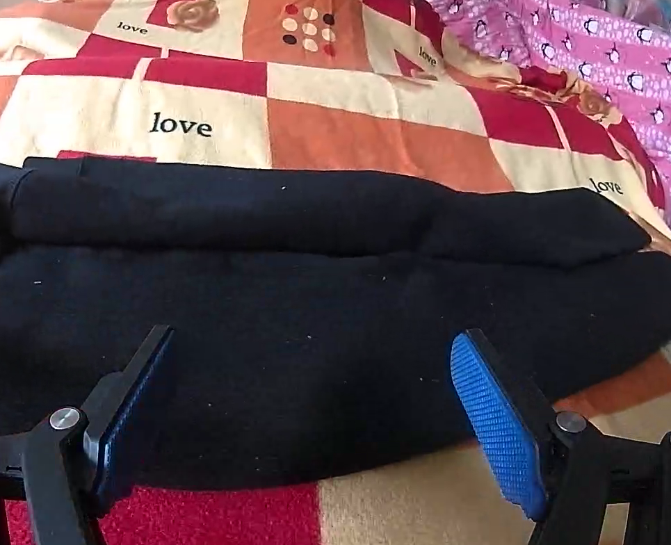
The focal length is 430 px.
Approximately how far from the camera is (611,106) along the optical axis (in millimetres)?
881

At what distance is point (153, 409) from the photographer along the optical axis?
91 millimetres

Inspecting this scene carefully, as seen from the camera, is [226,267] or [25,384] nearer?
[25,384]

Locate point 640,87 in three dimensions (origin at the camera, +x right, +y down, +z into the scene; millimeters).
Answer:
(776, -438, 801)

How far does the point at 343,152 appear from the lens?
1.211 feet

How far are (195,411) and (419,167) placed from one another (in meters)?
0.31

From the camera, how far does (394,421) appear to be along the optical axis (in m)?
0.17

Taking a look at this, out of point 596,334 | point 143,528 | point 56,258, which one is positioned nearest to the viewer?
point 143,528

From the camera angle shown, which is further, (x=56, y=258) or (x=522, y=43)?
(x=522, y=43)

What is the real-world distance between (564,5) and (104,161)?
4.402 ft

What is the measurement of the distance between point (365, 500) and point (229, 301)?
0.355ft

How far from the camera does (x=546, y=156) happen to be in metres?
0.47

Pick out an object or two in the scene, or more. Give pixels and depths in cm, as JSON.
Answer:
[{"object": "pink penguin-print quilt", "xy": [635, 67], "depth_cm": 80.4}, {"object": "checked blanket", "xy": [336, 122], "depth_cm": 38.8}]

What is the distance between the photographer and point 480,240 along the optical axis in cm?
26.1

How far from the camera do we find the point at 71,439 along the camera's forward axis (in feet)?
0.22

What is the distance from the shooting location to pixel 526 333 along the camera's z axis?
223mm

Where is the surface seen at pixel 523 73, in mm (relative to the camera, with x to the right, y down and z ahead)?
(540, -546, 1030)

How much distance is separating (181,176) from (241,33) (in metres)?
0.58
